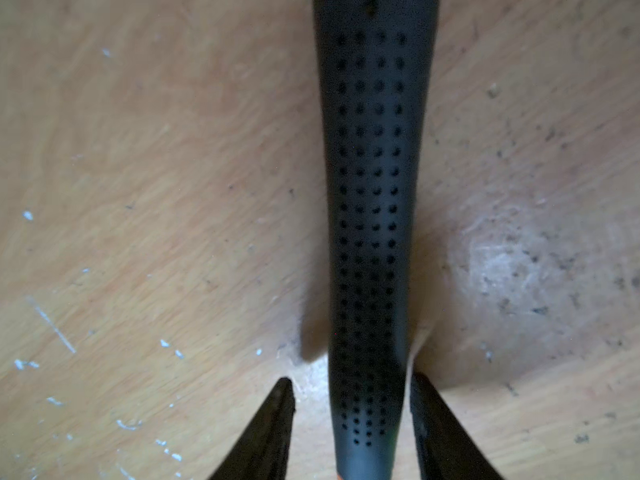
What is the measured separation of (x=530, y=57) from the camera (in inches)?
2.38

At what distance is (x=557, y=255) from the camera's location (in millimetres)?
71

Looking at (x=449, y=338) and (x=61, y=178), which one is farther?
(x=61, y=178)

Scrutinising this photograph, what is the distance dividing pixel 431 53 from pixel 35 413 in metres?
0.250

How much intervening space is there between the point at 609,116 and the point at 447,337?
2.81 inches

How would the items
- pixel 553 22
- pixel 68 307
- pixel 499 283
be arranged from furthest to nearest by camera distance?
pixel 68 307 > pixel 499 283 > pixel 553 22

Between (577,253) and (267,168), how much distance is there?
9.4 centimetres

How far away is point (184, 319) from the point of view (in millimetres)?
117

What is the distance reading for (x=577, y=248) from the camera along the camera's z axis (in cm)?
6.9

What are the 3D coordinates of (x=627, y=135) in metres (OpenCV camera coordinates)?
(0.076, -0.024, 0.059)

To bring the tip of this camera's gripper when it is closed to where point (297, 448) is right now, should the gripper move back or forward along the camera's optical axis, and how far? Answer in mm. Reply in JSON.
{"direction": "forward", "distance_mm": 27}

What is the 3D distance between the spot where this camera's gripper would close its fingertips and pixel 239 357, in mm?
47

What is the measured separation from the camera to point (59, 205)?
116 mm

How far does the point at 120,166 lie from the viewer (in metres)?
0.103

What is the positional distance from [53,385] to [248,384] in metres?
0.115

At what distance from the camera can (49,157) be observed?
11.0cm

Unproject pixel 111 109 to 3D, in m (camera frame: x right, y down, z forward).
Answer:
(-0.069, -0.041, 0.097)

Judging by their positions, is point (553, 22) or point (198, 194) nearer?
point (553, 22)

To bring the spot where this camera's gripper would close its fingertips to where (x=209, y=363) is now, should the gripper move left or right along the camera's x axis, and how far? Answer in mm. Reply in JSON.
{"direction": "left", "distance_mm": 57}

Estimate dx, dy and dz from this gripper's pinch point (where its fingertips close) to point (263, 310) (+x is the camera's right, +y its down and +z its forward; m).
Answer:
(-0.031, -0.025, 0.010)

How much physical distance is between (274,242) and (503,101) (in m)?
0.077

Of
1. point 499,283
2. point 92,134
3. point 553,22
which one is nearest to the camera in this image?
point 553,22

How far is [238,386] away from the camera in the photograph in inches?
4.73

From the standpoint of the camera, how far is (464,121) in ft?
0.224

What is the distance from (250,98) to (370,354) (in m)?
0.080

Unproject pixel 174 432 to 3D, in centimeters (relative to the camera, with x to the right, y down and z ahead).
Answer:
(-7.1, 8.9, 14.1)

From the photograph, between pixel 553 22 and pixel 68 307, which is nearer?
pixel 553 22
